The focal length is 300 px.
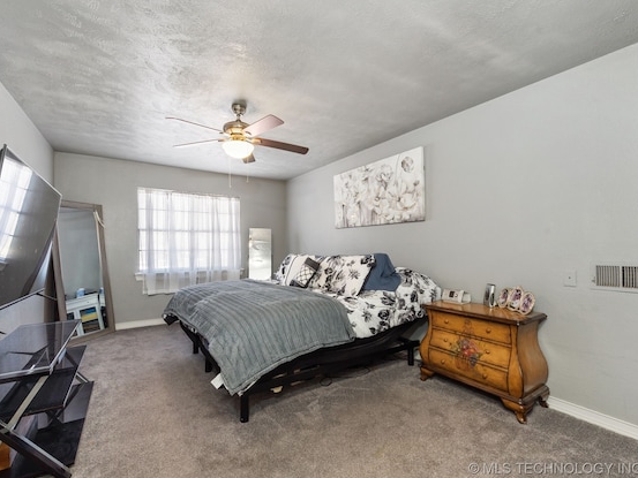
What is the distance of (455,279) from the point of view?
3017 mm

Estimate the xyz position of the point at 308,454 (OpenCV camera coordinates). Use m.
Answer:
(-0.06, 1.24, 1.75)

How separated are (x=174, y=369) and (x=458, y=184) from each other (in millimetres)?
3296

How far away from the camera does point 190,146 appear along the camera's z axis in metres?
3.74

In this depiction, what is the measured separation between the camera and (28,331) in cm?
207

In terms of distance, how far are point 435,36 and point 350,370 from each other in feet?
9.08

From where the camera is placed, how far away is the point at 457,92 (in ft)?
8.47

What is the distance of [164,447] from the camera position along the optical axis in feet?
5.92

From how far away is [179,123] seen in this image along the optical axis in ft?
9.96

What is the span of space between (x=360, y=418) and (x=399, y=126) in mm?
2779

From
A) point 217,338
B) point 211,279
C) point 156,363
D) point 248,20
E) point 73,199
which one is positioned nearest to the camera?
point 248,20

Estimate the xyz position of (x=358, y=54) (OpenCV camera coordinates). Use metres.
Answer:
(0.26, -1.23, 2.02)

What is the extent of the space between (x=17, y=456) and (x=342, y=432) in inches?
73.6

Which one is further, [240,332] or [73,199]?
[73,199]

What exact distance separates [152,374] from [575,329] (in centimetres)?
349

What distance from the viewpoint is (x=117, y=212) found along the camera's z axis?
4295 millimetres

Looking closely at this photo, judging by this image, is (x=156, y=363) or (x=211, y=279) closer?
(x=156, y=363)

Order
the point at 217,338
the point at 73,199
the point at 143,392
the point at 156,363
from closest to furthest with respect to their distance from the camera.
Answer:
the point at 217,338, the point at 143,392, the point at 156,363, the point at 73,199

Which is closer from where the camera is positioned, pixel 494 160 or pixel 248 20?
pixel 248 20

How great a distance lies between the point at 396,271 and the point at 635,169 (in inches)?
76.5

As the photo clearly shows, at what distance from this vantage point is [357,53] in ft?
6.59

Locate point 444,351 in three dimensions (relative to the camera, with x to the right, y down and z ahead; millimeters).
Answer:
(1052, 948, 2591)

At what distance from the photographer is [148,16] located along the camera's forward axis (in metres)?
1.63
